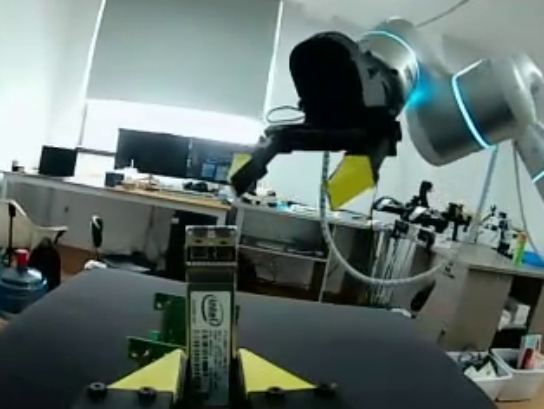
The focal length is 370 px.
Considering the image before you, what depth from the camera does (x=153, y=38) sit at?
286.0cm

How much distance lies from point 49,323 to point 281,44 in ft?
9.97

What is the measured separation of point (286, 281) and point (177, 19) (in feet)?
8.13

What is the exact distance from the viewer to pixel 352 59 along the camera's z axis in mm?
298

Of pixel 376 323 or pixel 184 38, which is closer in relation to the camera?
pixel 376 323

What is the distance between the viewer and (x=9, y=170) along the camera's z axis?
7.310ft

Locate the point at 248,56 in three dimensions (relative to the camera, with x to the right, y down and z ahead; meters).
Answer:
(-0.166, -1.266, 2.940)

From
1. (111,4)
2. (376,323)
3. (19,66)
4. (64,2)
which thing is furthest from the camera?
(111,4)

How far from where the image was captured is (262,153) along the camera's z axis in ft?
1.12

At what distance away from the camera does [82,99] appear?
287.5cm

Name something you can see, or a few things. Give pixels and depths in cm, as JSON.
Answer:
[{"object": "module", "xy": [210, 309], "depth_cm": 11.2}]

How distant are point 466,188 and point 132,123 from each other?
3.08 metres

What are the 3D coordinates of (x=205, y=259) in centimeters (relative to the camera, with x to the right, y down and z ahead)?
(-2.1, 1.8, 11.4)

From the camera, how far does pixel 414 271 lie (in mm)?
2251

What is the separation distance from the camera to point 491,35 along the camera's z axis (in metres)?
2.50

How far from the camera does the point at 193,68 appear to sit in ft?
9.56

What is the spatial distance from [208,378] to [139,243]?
3085 millimetres

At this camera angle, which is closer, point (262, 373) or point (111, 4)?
point (262, 373)
